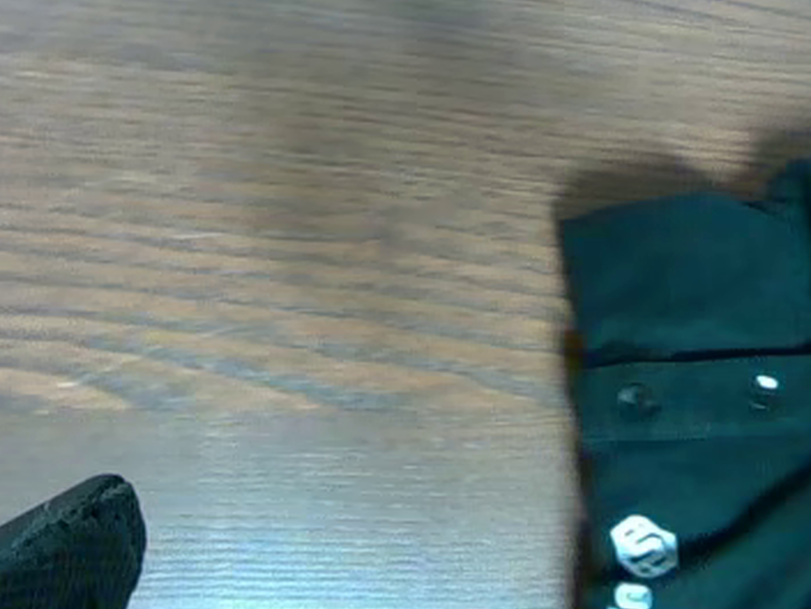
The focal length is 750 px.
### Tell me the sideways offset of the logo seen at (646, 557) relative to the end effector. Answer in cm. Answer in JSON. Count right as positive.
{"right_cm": 5.5}

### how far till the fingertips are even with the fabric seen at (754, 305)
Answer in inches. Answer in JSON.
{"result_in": 7.1}

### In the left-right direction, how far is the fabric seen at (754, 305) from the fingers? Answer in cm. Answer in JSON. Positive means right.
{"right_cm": 10.0}

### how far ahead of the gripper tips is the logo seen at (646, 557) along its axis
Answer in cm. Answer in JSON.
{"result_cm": 12.3}

